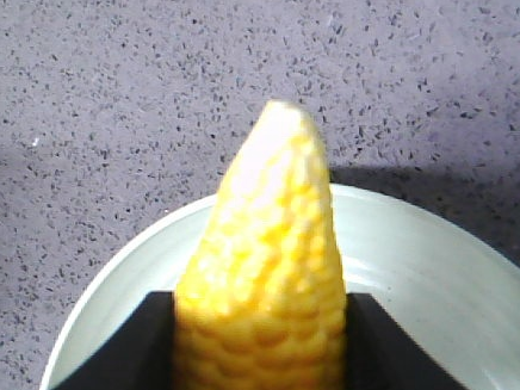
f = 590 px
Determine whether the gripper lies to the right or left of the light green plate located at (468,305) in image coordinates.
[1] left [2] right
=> 1
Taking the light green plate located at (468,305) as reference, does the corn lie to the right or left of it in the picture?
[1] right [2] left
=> 2
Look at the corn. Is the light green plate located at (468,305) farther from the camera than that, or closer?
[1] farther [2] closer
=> 1
